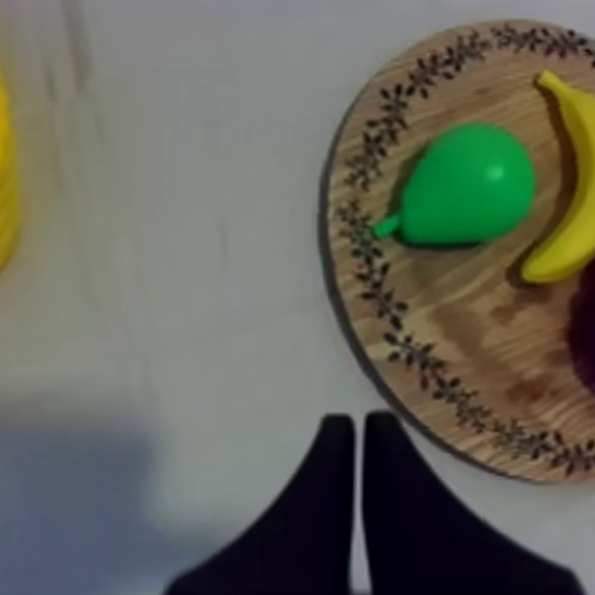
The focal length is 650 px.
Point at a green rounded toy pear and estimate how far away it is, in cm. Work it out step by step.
Location: (469, 194)
Opposite edges: (434, 244), (508, 133)
Size in pixels = √((508 − 434)² + (244 − 133)²) = 133 px
Real size ≈ 7.9 cm
Depth = focal length × real size ÷ size in pixels = 650 × 7.9 ÷ 133 = 38.6 cm
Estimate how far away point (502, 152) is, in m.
0.353
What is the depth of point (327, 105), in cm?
40.9
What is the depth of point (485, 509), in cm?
37.3
